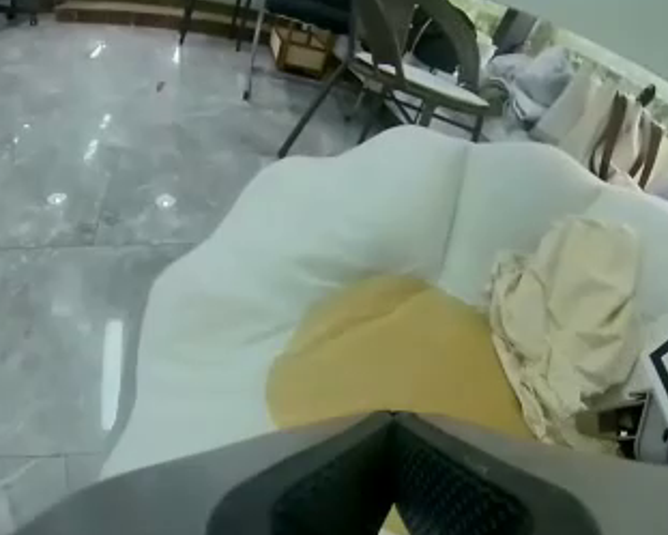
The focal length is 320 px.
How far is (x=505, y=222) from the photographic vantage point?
1.514 ft

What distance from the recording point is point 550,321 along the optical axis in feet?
1.17

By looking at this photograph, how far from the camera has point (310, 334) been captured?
375 mm

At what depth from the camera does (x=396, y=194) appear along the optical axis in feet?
1.52

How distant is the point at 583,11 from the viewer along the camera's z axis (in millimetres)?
703

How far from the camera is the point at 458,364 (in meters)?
0.37

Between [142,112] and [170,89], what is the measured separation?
0.856 ft

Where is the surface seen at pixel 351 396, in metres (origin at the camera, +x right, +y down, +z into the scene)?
(0.016, 0.133, 0.322)

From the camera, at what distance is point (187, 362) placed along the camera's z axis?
0.33 m

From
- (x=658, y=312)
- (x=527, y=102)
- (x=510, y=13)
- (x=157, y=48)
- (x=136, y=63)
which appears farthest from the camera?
(x=157, y=48)

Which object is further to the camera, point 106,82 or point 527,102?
point 106,82

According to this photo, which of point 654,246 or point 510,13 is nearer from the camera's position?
point 654,246

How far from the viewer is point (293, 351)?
0.36 meters

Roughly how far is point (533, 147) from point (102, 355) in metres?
0.80

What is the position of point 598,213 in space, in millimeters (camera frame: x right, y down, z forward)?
(416, -86, 410)

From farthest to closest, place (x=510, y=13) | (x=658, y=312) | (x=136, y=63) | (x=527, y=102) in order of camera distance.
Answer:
(x=136, y=63) > (x=510, y=13) > (x=527, y=102) > (x=658, y=312)

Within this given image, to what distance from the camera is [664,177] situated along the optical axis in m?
0.49

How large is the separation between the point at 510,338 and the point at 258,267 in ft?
1.10

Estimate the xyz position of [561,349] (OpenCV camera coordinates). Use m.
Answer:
(0.270, 0.101, 0.327)

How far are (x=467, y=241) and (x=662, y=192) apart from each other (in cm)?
52.3

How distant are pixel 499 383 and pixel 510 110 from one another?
31.97 inches

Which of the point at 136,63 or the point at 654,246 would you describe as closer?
the point at 654,246

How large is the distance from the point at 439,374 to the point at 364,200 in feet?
0.84
